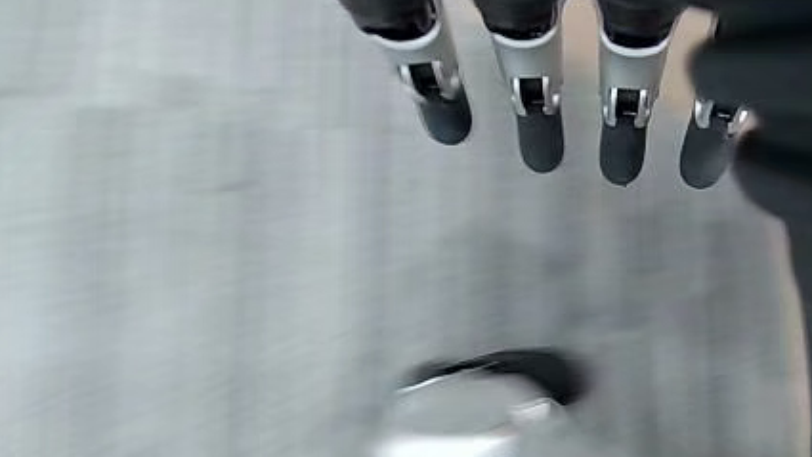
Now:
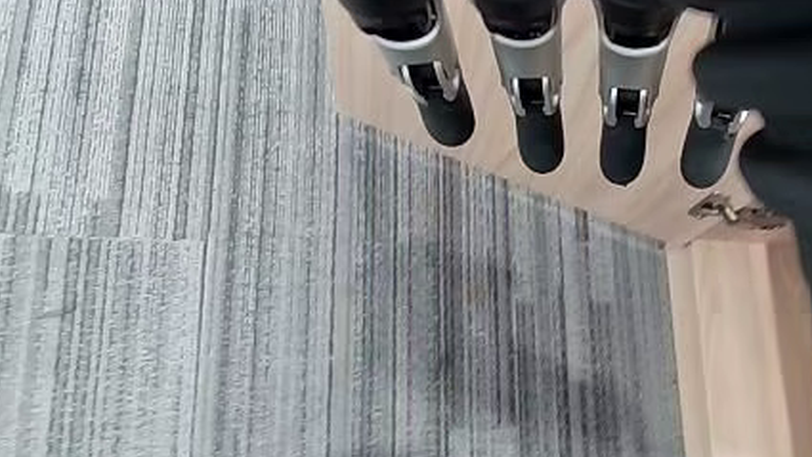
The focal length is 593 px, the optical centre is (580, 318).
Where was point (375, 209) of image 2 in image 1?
hidden
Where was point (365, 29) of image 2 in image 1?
on the gripper
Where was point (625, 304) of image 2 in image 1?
hidden
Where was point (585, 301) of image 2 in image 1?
hidden
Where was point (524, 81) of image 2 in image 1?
on the gripper
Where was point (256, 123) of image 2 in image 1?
out of view
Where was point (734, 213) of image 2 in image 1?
out of view
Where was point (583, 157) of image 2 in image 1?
out of view
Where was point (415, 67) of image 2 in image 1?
on the gripper
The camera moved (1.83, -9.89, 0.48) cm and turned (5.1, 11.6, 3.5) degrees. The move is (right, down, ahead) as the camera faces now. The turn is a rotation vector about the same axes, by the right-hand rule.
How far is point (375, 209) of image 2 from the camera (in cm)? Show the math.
Same point in image 1: hidden, so can't triangulate
Estimated depth ≈ 63.7 cm
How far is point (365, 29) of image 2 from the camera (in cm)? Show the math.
Same point in image 1: it moves with the camera, so can't triangulate
Estimated depth ≈ 12.1 cm
